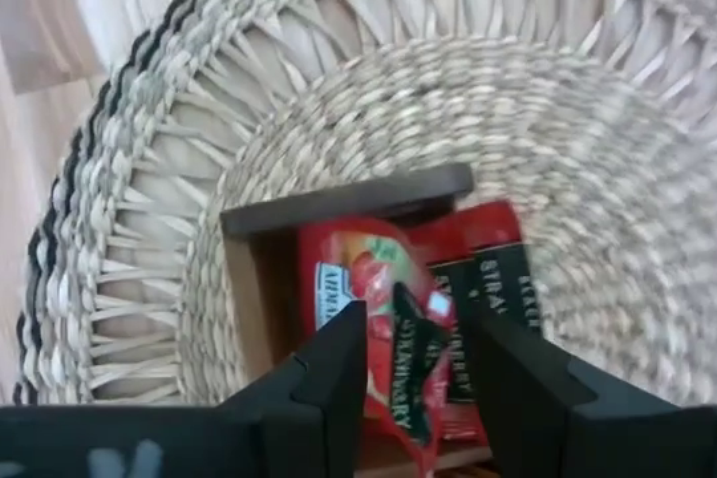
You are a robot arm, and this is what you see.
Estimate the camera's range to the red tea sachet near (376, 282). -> The depth is 12 centimeters.
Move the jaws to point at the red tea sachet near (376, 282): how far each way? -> Shift it 1 centimeter to the left and 0 centimeters up.
